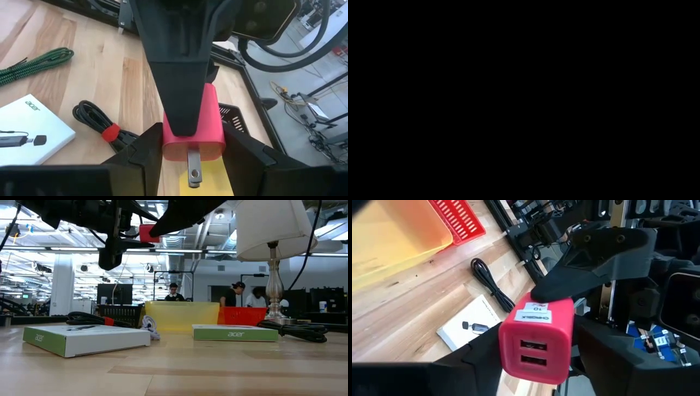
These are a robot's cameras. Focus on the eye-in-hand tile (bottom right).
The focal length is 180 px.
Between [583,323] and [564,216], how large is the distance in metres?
0.458

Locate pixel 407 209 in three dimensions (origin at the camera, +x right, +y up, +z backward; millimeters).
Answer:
(-173, 130, -252)

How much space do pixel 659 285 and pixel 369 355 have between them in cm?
28.0

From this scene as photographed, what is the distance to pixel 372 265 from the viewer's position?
0.707 feet

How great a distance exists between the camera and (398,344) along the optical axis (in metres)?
0.208

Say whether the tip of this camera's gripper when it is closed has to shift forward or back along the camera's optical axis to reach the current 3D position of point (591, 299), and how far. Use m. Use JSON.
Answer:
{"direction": "forward", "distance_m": 0.050}

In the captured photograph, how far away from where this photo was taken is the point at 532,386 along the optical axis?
0.392 metres

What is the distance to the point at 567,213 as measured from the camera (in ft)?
1.572

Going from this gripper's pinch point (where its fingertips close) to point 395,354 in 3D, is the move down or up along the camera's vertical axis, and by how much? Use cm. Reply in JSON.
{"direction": "down", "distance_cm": 4.4}

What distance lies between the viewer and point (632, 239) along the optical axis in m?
0.111

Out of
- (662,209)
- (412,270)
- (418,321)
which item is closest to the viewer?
(662,209)

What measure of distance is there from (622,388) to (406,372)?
2.66 inches

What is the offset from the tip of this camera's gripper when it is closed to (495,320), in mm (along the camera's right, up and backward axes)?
(-71, -22, -235)

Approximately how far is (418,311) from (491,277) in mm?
169

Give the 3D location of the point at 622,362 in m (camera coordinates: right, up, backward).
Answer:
(0.034, -0.022, -0.063)

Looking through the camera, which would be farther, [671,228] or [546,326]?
[671,228]

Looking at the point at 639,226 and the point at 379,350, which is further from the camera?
the point at 379,350

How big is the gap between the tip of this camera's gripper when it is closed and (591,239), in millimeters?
77

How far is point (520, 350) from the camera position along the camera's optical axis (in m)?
0.080

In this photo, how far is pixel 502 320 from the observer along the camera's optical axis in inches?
15.45

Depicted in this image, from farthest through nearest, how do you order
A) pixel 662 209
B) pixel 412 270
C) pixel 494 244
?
1. pixel 494 244
2. pixel 412 270
3. pixel 662 209

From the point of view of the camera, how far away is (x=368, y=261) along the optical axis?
0.213 meters

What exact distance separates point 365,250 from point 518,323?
25.1 cm

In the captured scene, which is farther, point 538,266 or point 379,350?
point 538,266

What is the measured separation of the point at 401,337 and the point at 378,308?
0.043 m

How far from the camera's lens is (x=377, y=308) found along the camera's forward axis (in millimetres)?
203

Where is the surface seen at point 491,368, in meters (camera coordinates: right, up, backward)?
(-0.015, -0.029, -0.074)
